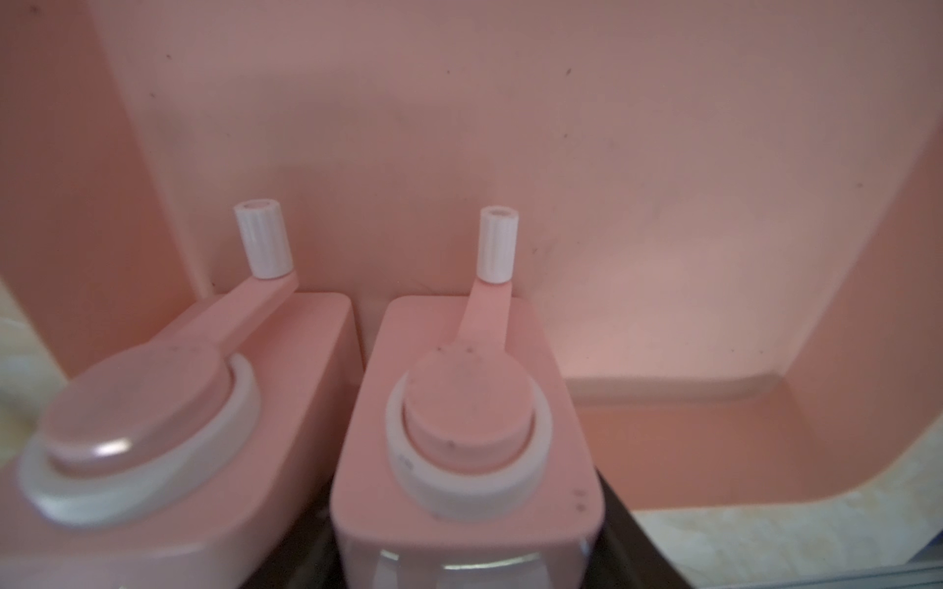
Please report the left/right offset of the pink sharpener at [175, 461] from the gripper.
a) left: 49 mm b) right: 49 mm
a)

Looking through the wrist camera, do I go up or down to face the pink sharpener at [175, 461] head-on?
a) down b) up
b)

